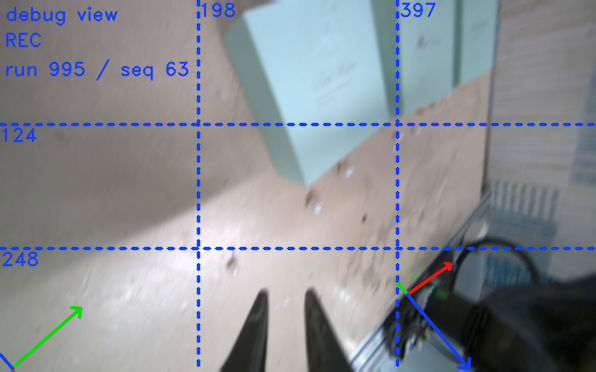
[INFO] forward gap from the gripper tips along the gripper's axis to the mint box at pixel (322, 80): 7.0 centimeters
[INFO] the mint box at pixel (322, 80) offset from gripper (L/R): Right: 2.0 centimeters
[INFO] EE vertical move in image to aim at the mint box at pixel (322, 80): Up
